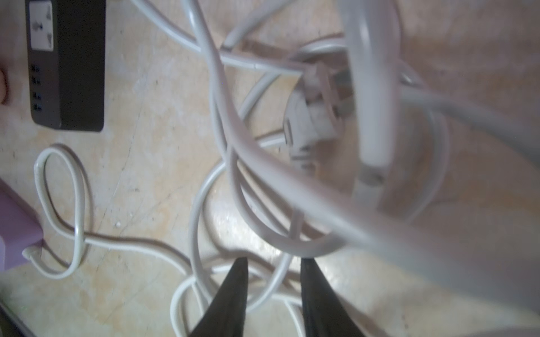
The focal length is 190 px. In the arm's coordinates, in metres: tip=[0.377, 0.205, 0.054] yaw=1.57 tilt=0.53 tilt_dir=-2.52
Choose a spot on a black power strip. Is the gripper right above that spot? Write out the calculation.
Black power strip: pixel (64, 24)
Going straight down, the gripper lands at: (292, 239)
Error right in the image ≈ -0.177 m
Error up in the image ≈ 0.153 m
Image right, in the arm's axes = (cos(yaw), sin(yaw)) = (cos(1.57), sin(1.57)) = (0.001, 1.000)
Image up, in the arm's axes = (-sin(yaw), cos(yaw)) = (-1.000, 0.001)
Move = error right * image right + error up * image up = -0.177 * (0.001, 1.000) + 0.153 * (-1.000, 0.001) = (-0.153, -0.177) m
Target = tip + move = (0.377, 0.205) + (-0.153, -0.177) = (0.224, 0.028) m
Distance to move = sqrt((-0.153)^2 + (-0.177)^2) = 0.234 m
Lined up (within 0.02 m)? 0.234 >= 0.02, so no
